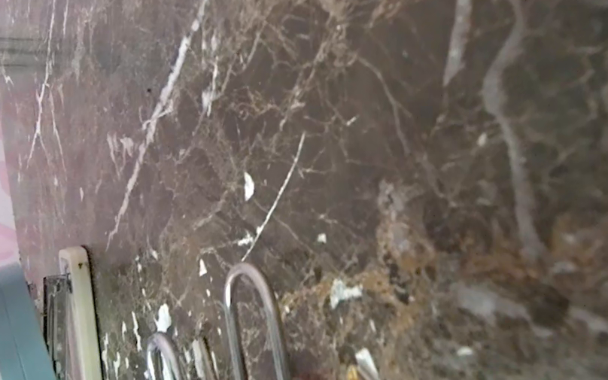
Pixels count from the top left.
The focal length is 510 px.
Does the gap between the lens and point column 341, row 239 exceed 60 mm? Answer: Yes.
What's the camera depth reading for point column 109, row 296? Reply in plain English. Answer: The camera sees point column 109, row 296 at a depth of 322 mm.
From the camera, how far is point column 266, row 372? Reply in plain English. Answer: From the viewpoint of this photo, point column 266, row 372 is 170 mm away.
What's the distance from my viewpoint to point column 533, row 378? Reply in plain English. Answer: Point column 533, row 378 appears at a camera distance of 91 mm.
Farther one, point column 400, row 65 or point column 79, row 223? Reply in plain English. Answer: When point column 400, row 65 and point column 79, row 223 are compared by camera distance, the farther is point column 79, row 223.
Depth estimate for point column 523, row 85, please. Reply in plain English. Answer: The distance from the camera to point column 523, row 85 is 87 mm.
